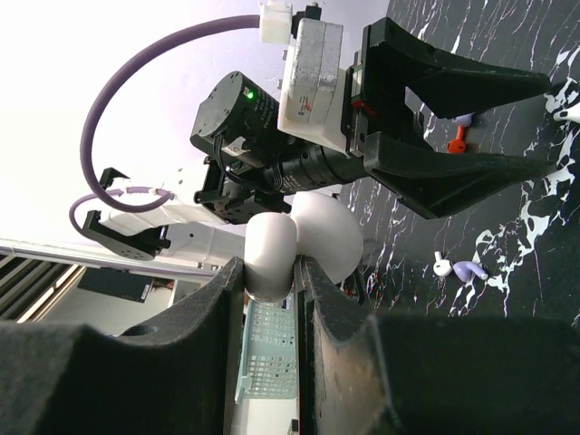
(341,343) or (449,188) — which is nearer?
(341,343)

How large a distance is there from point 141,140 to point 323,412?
89.3cm

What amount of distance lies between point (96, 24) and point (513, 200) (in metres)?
0.85

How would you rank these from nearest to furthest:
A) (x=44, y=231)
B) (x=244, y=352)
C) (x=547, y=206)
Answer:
1. (x=547, y=206)
2. (x=244, y=352)
3. (x=44, y=231)

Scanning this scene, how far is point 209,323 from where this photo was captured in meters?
0.08

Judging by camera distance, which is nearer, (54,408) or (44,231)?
(54,408)

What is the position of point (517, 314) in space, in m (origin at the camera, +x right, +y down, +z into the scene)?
(0.150, 0.061, 0.233)

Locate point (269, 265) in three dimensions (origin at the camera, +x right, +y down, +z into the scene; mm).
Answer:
(-8, 16, 132)

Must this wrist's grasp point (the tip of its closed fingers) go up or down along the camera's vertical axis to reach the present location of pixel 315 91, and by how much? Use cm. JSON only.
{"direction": "up", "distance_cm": 8.5}

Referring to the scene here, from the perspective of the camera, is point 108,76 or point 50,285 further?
point 50,285

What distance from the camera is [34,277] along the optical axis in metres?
3.00

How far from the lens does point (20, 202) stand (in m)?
0.93

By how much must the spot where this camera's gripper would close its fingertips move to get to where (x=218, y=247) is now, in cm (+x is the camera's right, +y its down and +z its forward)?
(-10.4, 2.5, 40.8)

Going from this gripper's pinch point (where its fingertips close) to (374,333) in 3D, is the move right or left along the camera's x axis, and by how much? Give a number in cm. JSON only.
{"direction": "right", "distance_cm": 1.8}

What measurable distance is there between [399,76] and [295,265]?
0.18 meters

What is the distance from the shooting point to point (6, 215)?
37.23 inches

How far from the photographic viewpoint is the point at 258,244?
13.4cm

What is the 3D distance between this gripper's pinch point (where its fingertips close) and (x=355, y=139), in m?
0.11

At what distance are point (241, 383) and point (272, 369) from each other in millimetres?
89

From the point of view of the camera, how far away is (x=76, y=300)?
3.26 meters

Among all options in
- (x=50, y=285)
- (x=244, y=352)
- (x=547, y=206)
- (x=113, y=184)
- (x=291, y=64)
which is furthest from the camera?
(x=50, y=285)

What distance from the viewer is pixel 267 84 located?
31.28 inches

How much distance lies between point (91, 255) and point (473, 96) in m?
1.01

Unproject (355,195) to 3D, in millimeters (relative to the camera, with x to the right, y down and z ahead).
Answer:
(131, -52, 719)

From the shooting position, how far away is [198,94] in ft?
2.64

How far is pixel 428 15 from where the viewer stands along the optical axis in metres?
0.48

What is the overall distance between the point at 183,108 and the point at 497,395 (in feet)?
2.88
